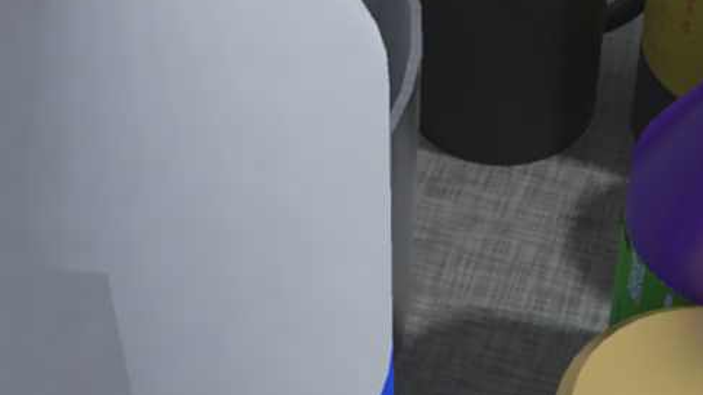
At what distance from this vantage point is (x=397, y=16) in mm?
518

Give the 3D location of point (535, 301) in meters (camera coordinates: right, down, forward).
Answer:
(0.061, 0.034, 0.565)

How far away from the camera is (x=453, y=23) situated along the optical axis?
22.12 inches

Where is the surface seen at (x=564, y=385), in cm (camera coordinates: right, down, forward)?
(5.1, 4.5, 41.3)

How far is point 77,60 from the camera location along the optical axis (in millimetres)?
266

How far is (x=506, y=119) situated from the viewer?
58.8 centimetres

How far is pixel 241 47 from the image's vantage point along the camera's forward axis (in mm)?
272

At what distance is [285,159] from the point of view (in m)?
0.281

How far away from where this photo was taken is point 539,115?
58.8cm

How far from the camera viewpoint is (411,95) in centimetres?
46.9

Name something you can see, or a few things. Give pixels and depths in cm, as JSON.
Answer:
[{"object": "mug", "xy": [514, 38], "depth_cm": 55.9}]
